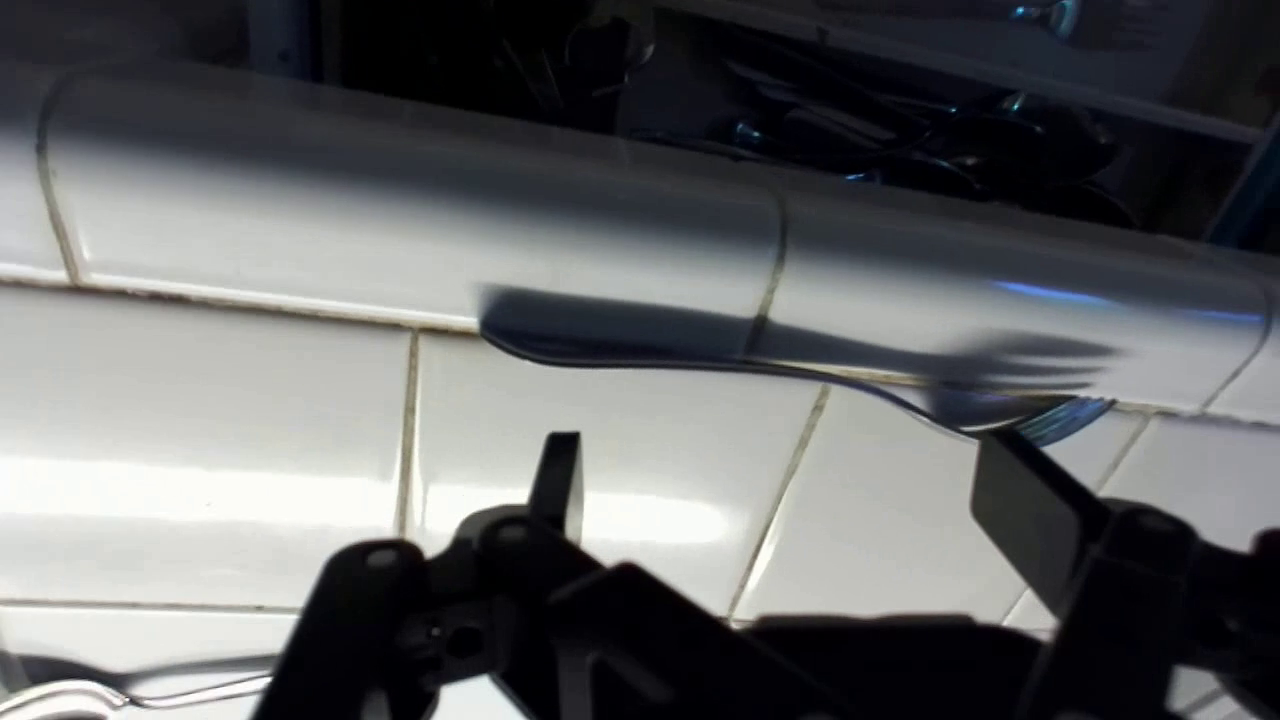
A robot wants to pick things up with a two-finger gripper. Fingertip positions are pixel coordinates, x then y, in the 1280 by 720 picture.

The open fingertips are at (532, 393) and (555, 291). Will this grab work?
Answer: Yes

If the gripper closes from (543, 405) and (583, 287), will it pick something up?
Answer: Yes

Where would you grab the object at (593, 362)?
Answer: [[545, 408], [584, 284]]

